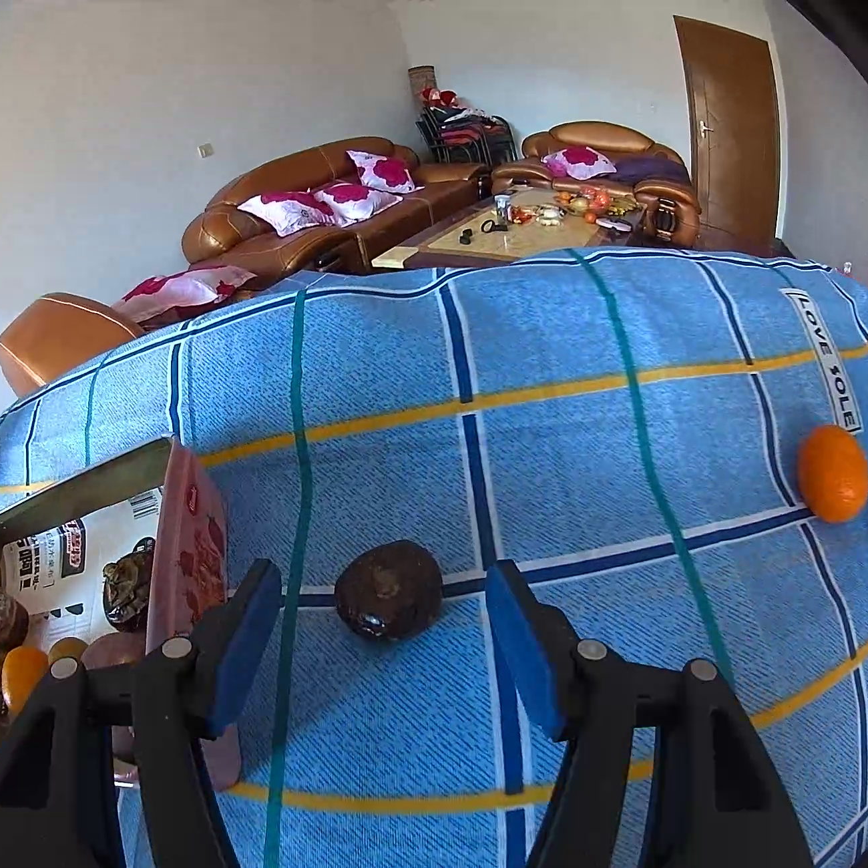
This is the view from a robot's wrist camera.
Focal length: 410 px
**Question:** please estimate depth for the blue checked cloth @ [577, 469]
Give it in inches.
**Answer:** roughly 6.4 in

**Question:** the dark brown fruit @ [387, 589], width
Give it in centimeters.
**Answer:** roughly 3.7 cm

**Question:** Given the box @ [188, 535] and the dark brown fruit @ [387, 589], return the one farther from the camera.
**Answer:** the box

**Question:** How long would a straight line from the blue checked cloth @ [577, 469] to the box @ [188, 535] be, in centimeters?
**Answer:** roughly 16.3 cm

